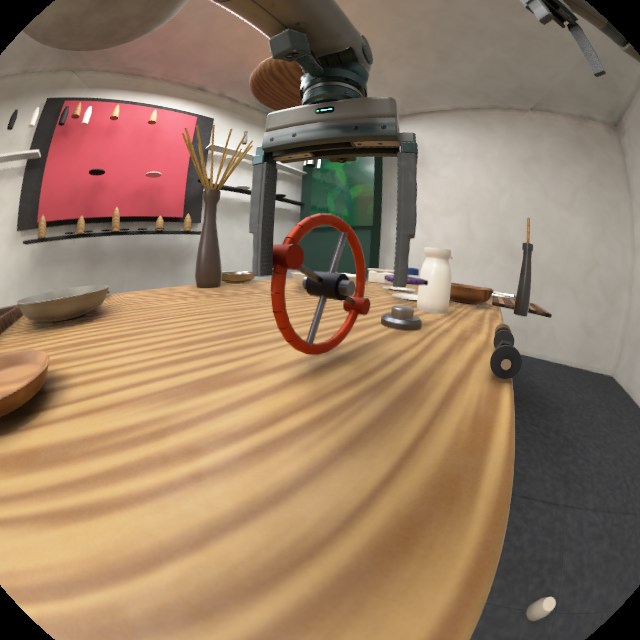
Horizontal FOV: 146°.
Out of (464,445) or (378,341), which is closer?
(464,445)

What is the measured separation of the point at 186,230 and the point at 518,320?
4.43 m

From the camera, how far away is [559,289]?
217.1 cm

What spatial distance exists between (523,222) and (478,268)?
94.7 cm

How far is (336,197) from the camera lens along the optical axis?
3636 mm

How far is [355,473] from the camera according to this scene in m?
0.16

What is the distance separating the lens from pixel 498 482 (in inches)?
5.02

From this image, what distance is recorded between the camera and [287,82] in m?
1.43

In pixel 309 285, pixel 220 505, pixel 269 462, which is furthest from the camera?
pixel 309 285

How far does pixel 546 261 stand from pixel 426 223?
1.83m

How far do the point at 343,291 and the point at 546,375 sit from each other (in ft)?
10.11

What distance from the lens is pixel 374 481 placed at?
14.8 centimetres

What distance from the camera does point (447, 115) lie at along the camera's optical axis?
257.9cm

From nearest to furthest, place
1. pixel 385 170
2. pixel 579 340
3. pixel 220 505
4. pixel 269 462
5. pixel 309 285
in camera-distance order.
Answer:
1. pixel 220 505
2. pixel 269 462
3. pixel 309 285
4. pixel 579 340
5. pixel 385 170

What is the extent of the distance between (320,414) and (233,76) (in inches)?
159.24

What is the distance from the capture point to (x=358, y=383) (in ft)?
0.98

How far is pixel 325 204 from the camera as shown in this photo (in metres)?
3.79

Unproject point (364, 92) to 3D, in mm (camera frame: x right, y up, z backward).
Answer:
(46, 235, -180)

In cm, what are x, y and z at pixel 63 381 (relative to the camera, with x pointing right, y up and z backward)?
(-34.3, -8.2, -20.1)

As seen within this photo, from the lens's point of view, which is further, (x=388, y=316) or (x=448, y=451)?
(x=388, y=316)

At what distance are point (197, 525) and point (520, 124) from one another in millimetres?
4477

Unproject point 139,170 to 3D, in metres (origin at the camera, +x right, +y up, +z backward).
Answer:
(-2.131, 1.765, -2.040)

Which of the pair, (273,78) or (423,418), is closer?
(423,418)
